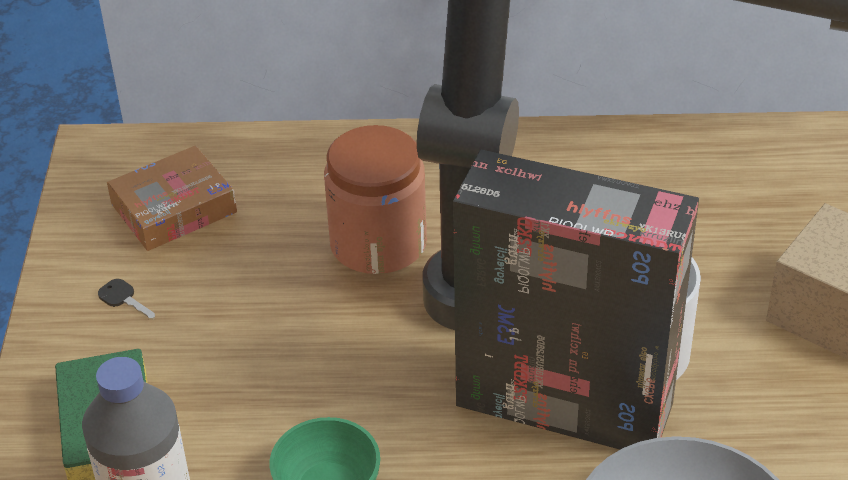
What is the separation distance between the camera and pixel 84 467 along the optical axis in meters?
1.201

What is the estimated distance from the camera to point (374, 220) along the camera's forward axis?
1.318 metres

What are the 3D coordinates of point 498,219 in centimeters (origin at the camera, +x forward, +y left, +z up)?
(110.7, -5.1, 1.4)

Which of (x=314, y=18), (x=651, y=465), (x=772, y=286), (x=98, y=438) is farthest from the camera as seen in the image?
(x=314, y=18)

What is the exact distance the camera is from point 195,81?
1835mm

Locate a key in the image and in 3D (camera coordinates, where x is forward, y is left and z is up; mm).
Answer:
(122,296), at (1352, 252, -47)

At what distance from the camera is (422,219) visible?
135.3 cm

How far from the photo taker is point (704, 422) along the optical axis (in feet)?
4.079

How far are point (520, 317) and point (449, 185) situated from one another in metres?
0.128

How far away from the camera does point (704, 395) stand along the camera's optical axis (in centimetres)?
126.3

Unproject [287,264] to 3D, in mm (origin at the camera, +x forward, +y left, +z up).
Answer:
(1379, 117, -21)

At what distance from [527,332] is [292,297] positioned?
0.257 m

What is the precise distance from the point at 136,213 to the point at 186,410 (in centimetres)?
20.9

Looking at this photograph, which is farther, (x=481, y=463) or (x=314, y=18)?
(x=314, y=18)

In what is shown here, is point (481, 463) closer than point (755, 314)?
Yes

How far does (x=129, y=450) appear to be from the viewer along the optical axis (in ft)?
3.591

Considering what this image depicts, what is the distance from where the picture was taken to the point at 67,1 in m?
2.703

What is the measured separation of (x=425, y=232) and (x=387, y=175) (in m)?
0.090
